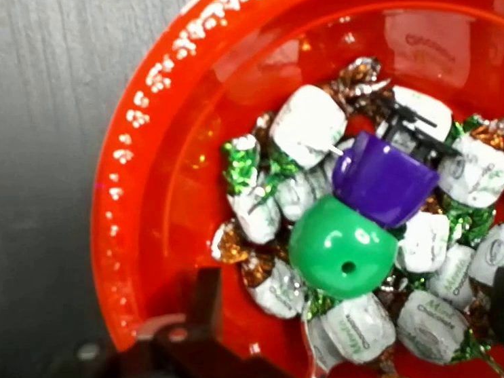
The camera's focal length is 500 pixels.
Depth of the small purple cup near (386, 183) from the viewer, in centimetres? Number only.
14.5
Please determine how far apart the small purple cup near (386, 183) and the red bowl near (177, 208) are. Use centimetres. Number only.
6.4
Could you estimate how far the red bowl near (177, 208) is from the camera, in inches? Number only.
6.1
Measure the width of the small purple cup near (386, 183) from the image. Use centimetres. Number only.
2.9
